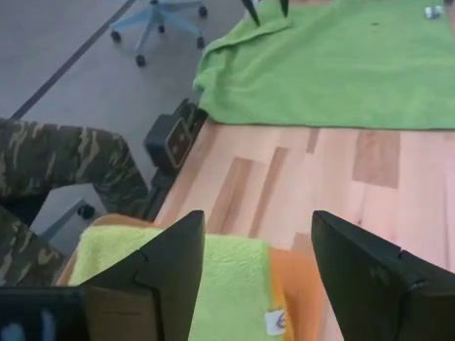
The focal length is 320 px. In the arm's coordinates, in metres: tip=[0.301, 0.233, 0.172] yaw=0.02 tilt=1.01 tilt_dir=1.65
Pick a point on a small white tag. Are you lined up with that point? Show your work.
Small white tag: pixel (276, 317)
Spot straight below the gripper: (262, 309)
Gap right in the image ≈ 0.009 m
Gap up in the image ≈ -0.003 m
Image right, in the arm's axes = (cos(yaw), sin(yaw)) = (cos(0.02), sin(0.02)) = (1.000, 0.020)
Image up, in the arm's axes = (-sin(yaw), cos(yaw)) = (-0.020, 1.000)
Move = gap right · image right + gap up · image up = 0.009 · (1.000, 0.020) + (-0.003) · (-0.020, 1.000) = (0.009, -0.003) m
Goal = tip + move = (0.301, 0.233) + (0.009, -0.003) = (0.310, 0.230) m
Distance to move = √(0.009² + (-0.003)²) = 0.009 m
Lined up (within 0.02 m)? 0.009 < 0.02, so yes
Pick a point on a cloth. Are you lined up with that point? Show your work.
Cloth: pixel (354, 63)
Spot straight below the gripper: (262, 309)
Gap right in the image ≈ 0.150 m
Gap up in the image ≈ 0.333 m
Image right, in the arm's axes = (cos(yaw), sin(yaw)) = (cos(0.02), sin(0.02)) = (1.000, 0.020)
Image up, in the arm's axes = (-sin(yaw), cos(yaw)) = (-0.020, 1.000)
Move = gap right · image right + gap up · image up = 0.150 · (1.000, 0.020) + 0.333 · (-0.020, 1.000) = (0.143, 0.336) m
Goal = tip + move = (0.301, 0.233) + (0.143, 0.336) = (0.444, 0.569) m
Distance to move = √(0.143² + 0.336²) = 0.365 m
Lined up (within 0.02 m)? 0.365 ≥ 0.02, so no
